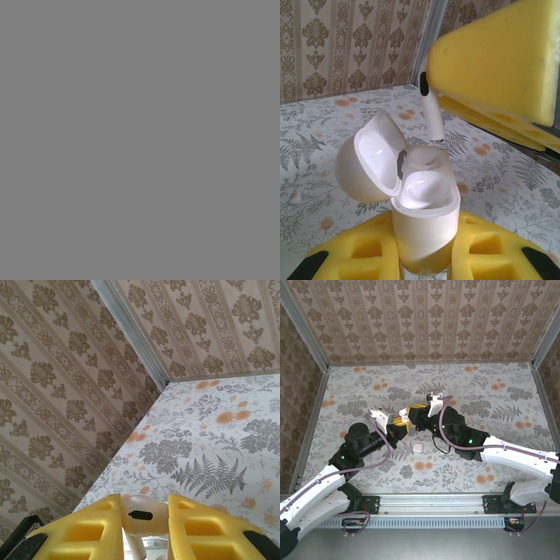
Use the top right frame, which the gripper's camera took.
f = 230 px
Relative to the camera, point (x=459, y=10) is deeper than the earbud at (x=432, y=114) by 27.1 inches.
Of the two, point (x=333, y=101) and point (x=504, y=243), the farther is point (x=333, y=101).
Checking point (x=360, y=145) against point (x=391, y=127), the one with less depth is point (x=360, y=145).
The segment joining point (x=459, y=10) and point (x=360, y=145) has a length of 33.1 inches.
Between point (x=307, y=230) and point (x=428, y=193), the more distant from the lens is point (x=307, y=230).
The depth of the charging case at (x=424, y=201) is 2.7 inches.
